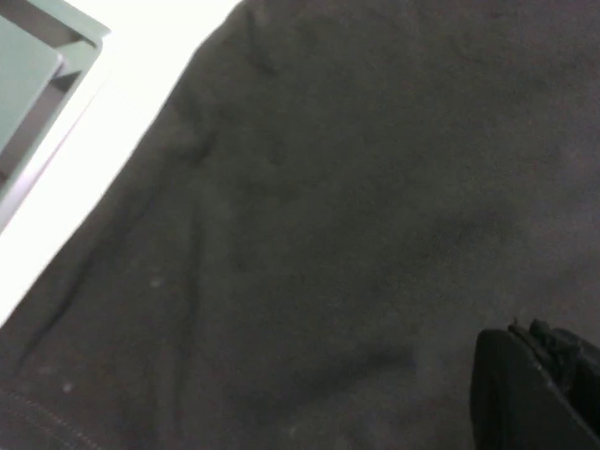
> What's the distance to the surface at 247,57 from the camera position in cm? Tell me briefly.
Maybe 25.7 cm.
> depth from camera for the surface at 254,357
Answer in cm. Answer in a sentence.
That's 23.6 cm.
> Less than 40 cm between the lens and the surface at 357,39?
Yes
